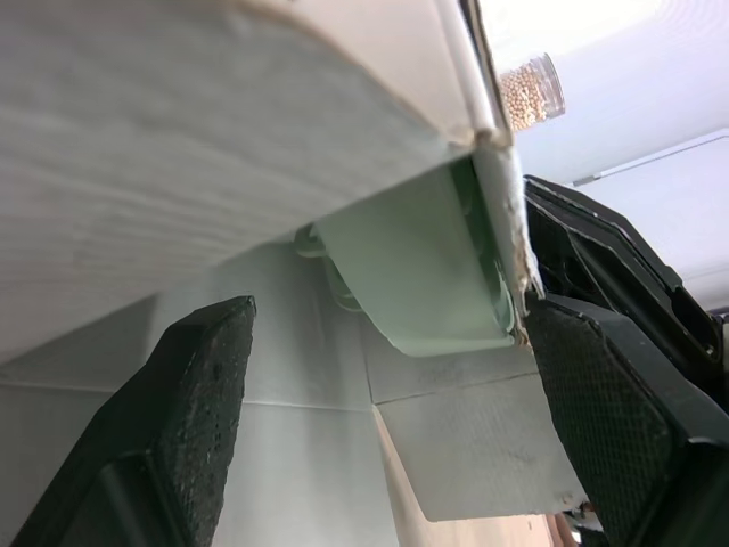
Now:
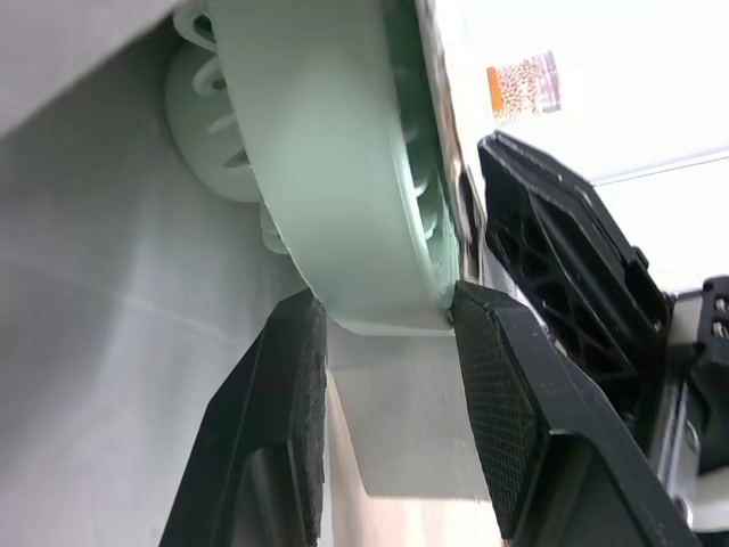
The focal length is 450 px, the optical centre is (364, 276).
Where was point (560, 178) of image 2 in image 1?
[596, 215]
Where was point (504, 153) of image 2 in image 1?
[536, 196]
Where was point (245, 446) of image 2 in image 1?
on the gripper
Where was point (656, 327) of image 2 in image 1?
[709, 352]
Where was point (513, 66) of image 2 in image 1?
[511, 76]
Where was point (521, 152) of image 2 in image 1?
[553, 193]
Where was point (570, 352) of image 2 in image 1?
hidden
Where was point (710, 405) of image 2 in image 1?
out of view
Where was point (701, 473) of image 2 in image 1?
out of view
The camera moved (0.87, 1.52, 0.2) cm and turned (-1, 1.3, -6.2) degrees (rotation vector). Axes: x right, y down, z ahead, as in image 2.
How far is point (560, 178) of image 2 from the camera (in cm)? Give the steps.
Match in image 1: (596, 215)
Lens distortion: small
Corrected for the turn = (596, 215) rotated by (1, -1.3, 6.2) degrees = (589, 232)
Parallax in y = 232 - 178 = 54 px
Pixels from centre = 232 - 276 = -44 px
Depth = (focal length · move down - pixels from centre · move ahead) / parallax = (450 · 1.52 - (-44) · 0.2) / 54 = (684 - (-8.8)) / 54 = 692.8 / 54 = 12.8 cm
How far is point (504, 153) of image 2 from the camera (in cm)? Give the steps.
Match in image 1: (536, 196)
Lens distortion: small
Corrected for the turn = (536, 196) rotated by (1, -1.3, 6.2) degrees = (533, 207)
Parallax in y = 207 - 153 = 54 px
Pixels from centre = 207 - 276 = -69 px
Depth = (focal length · move down - pixels from centre · move ahead) / parallax = (450 · 1.52 - (-69) · 0.2) / 54 = (684 - (-13.8)) / 54 = 697.8 / 54 = 12.9 cm
